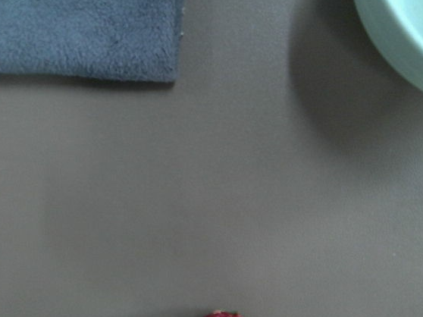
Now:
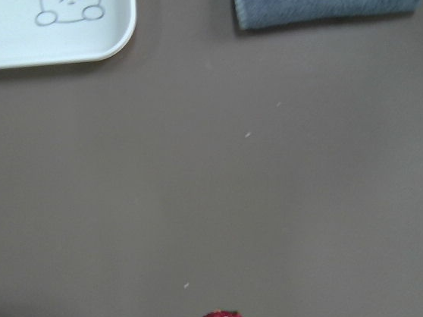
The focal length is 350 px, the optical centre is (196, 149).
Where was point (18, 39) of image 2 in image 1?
out of view
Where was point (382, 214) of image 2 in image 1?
out of view
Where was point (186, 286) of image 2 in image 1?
out of view
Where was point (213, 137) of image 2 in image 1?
out of view
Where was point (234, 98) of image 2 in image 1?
out of view
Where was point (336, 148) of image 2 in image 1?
[41, 267]
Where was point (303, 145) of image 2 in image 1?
out of view
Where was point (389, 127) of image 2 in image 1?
[116, 246]
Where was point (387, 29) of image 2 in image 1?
[134, 103]
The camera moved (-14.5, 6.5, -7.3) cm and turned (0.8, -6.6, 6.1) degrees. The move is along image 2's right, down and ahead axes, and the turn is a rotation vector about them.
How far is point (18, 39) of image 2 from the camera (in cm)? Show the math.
In image 1: out of view, so can't triangulate
Depth: about 28.6 cm
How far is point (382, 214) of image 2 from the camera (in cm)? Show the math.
In image 1: out of view, so can't triangulate
Depth: about 23.8 cm
